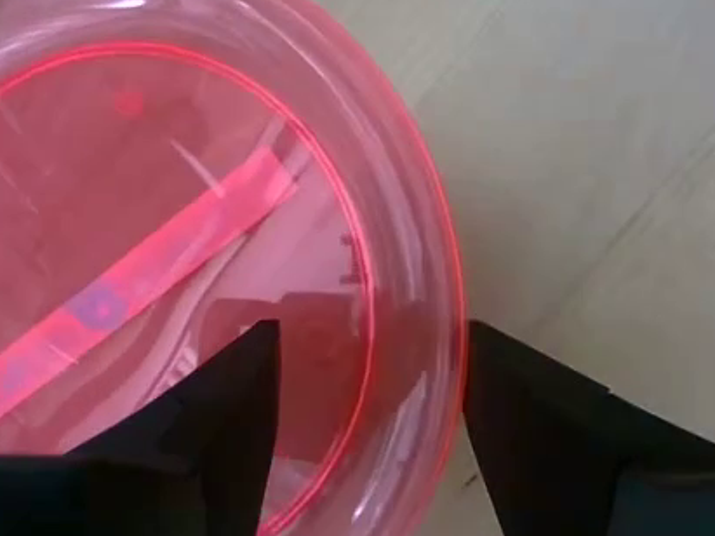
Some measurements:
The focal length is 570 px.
> Which way should the end effector shift to line up with the pink-red plate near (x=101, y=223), left or right?
Left
> Would the hand remain short of the pink-red plate following a 6 centimetres forward move along its axis?
No
